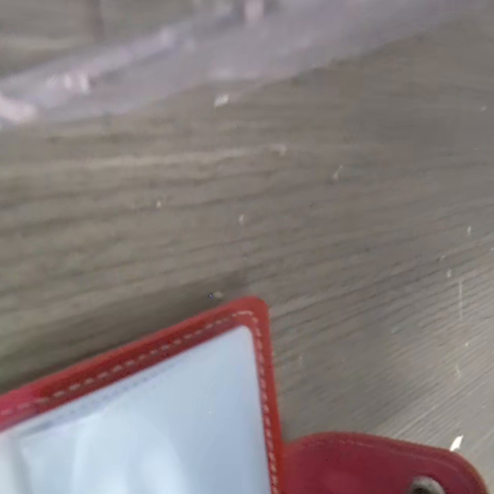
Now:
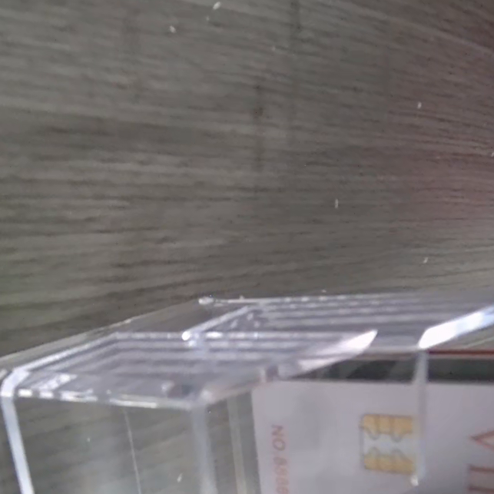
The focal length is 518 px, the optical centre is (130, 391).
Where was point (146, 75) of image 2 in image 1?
out of view
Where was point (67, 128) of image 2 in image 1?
out of view
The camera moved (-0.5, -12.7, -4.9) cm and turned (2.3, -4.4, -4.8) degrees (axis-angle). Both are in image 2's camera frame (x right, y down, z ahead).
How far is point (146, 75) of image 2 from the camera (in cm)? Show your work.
Same point in image 1: out of view, so can't triangulate
Depth ≈ 11.1 cm
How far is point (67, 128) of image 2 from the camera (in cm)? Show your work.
Same point in image 1: out of view, so can't triangulate
Depth ≈ 10.3 cm
